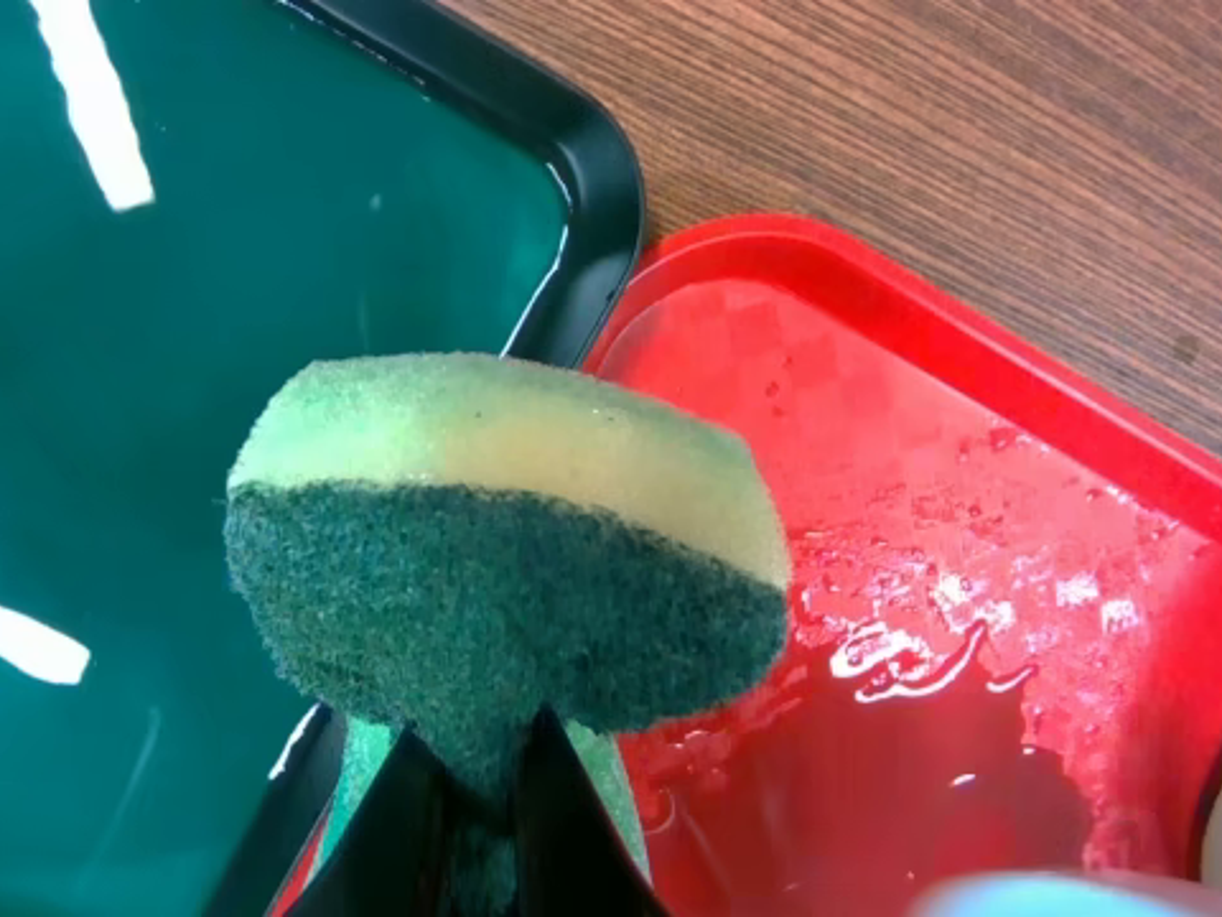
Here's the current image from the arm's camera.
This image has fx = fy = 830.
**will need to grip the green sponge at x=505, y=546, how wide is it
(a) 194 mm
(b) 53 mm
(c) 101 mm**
b

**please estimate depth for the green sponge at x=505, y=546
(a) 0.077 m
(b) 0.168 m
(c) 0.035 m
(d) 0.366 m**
a

